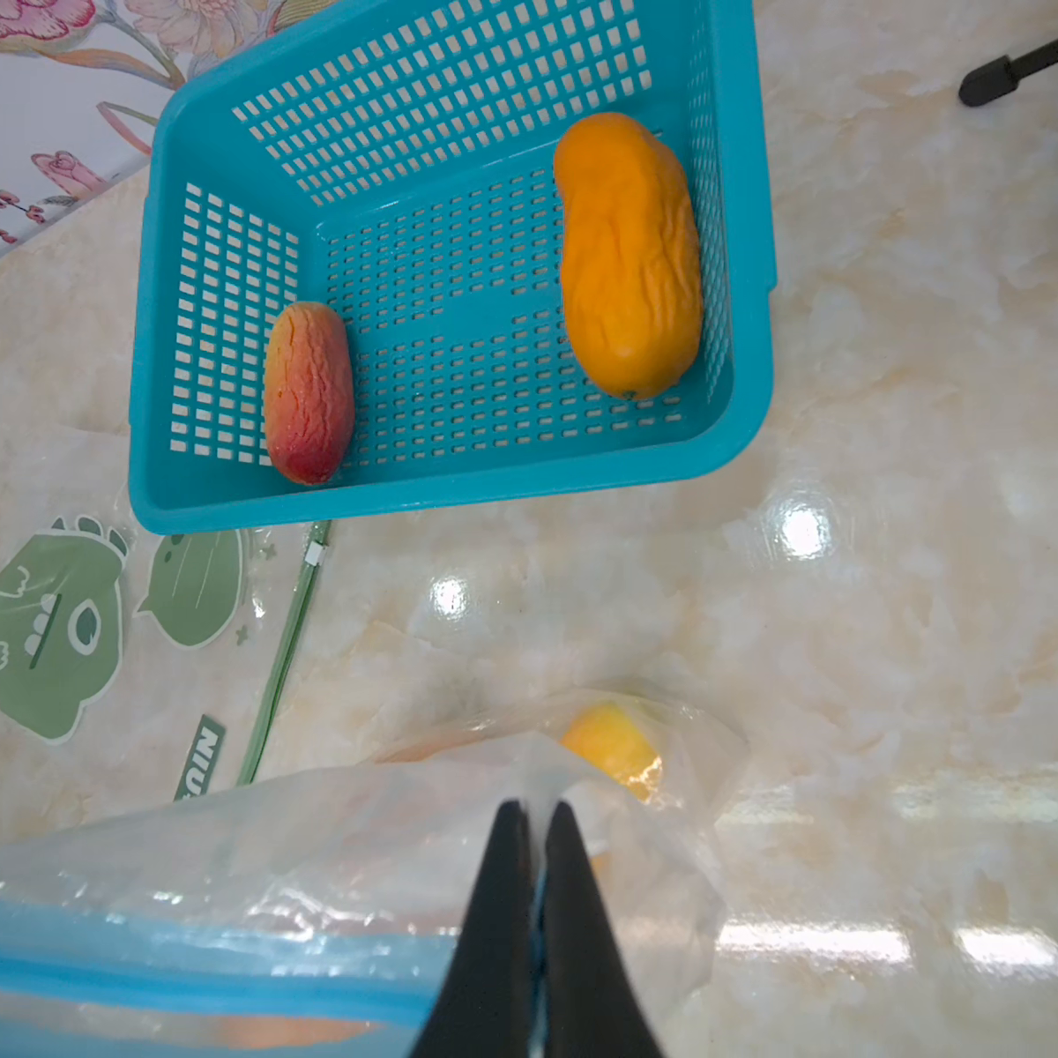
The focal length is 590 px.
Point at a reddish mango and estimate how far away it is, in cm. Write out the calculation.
Location: (305, 387)
Endpoints: (264, 394), (353, 394)
Size in pixels = 353 - 264 = 89 px
Physical size ≈ 5.3 cm
Distance = focal length × physical size / size in pixels = 590 × 5.3 / 89 = 35.1 cm
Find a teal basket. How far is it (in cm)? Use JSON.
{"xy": [352, 178], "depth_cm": 40.9}
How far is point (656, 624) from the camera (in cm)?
31.9
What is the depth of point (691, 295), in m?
0.278
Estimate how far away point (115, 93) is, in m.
0.509
